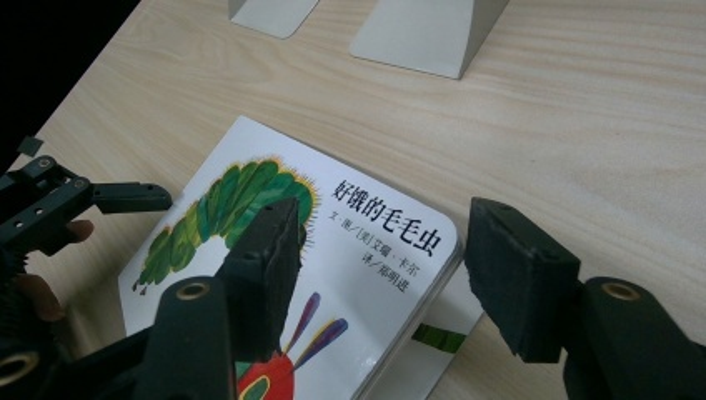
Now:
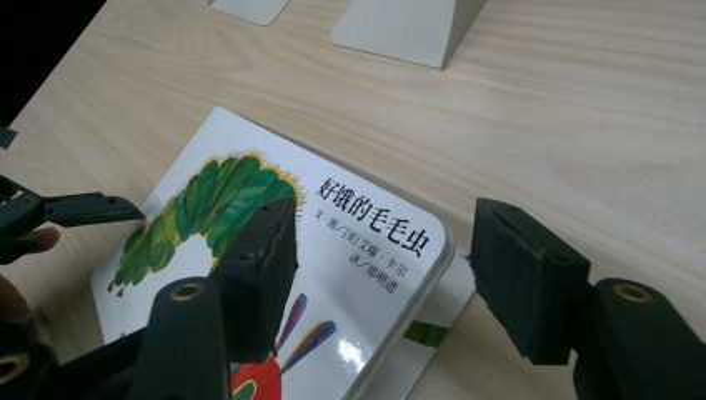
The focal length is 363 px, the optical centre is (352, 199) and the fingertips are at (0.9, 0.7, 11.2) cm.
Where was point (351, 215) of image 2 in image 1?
[364, 216]
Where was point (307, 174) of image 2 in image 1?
[323, 176]
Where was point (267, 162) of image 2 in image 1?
[285, 166]
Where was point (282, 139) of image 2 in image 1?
[300, 144]
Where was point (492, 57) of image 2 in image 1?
[507, 68]
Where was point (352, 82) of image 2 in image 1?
[371, 92]
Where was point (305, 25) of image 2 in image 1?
[324, 38]
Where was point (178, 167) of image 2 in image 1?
[202, 173]
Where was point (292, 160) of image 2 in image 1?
[309, 164]
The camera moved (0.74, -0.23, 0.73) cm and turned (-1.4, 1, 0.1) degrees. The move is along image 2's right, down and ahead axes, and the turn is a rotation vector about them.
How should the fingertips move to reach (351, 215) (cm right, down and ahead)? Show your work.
Same point in image 1: (364, 216)
Lens distortion: small
With the camera's turn undone = (364, 216) rotated by (1.4, -1, -0.1) degrees = (358, 207)
Parallax in y = 207 - 215 = -8 px, too small to triangulate
Depth by eye ~ 14.9 cm
Right of the camera = (x - centre x) * depth / focal length = (351 - 352) * 14.9 / 363 = 0.0 cm
Down from the camera = (y - centre y) * depth / focal length = (215 - 199) * 14.9 / 363 = 0.7 cm
Offset = (right, down, depth) - fingertips = (0.0, 0.7, 14.9) - (0.9, 0.7, 11.2) = (-0.9, 0.0, 3.7) cm
If I closed now, would that point be between the fingertips? no
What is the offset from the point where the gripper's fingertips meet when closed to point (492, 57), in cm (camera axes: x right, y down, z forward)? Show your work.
Same point in image 1: (507, 68)
Lens distortion: small
With the camera's turn undone = (507, 68) rotated by (1.4, -1, -0.1) degrees = (501, 59)
Parallax in x = 501 - 492 = 9 px, too small to triangulate
Depth by eye ~ 17.5 cm
Right of the camera = (x - centre x) * depth / focal length = (492 - 352) * 17.5 / 363 = 6.7 cm
Down from the camera = (y - centre y) * depth / focal length = (57 - 199) * 17.5 / 363 = -6.8 cm
Offset = (right, down, depth) - fingertips = (6.7, -6.8, 17.5) - (0.9, 0.7, 11.2) = (5.8, -7.5, 6.3) cm
If I closed now, would that point be between the fingertips? no
